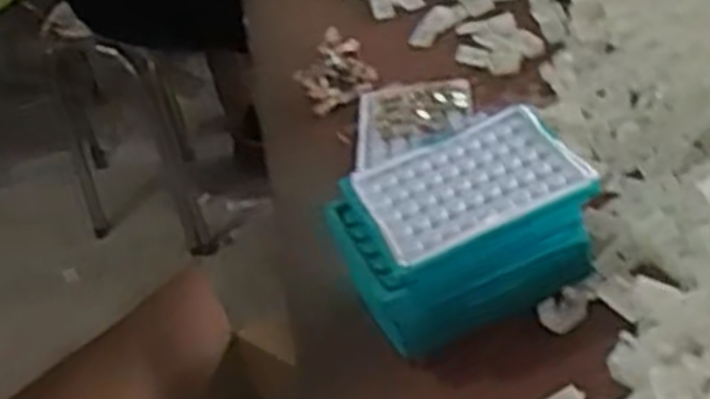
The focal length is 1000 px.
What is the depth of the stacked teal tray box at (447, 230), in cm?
61.1
